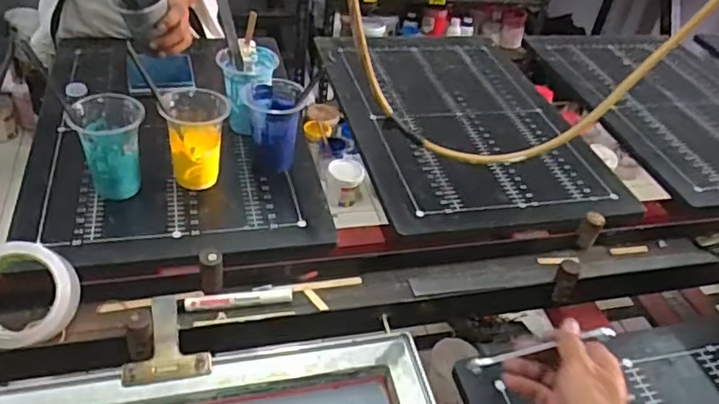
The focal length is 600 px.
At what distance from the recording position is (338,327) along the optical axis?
2.146 feet

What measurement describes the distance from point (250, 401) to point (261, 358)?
0.136ft

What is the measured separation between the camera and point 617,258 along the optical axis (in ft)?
2.730

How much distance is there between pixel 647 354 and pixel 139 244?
0.637 meters

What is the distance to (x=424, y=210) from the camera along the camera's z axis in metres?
0.864

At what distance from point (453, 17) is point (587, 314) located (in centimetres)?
200.9

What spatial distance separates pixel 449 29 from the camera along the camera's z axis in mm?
2557

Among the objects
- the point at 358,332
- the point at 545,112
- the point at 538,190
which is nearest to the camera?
the point at 358,332

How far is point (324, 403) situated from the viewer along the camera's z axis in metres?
0.601

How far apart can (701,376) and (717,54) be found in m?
1.149

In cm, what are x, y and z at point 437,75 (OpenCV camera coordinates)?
(15.9, -25.9, 122.2)

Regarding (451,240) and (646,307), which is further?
(646,307)

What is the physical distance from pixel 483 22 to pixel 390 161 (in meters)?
1.989

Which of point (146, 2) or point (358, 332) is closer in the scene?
point (358, 332)

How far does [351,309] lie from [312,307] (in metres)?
0.047

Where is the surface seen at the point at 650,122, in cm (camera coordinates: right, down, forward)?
(56.1, -15.3, 115.8)

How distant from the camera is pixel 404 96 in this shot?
1.141 m

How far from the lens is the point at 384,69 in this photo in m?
1.175

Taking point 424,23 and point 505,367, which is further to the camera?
point 424,23

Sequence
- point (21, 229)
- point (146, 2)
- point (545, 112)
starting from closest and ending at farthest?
point (21, 229)
point (146, 2)
point (545, 112)

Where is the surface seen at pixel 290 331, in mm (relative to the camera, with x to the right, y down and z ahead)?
(-73, 137, 635)

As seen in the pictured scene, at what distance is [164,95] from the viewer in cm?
78.3

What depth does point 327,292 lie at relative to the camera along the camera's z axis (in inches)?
27.97
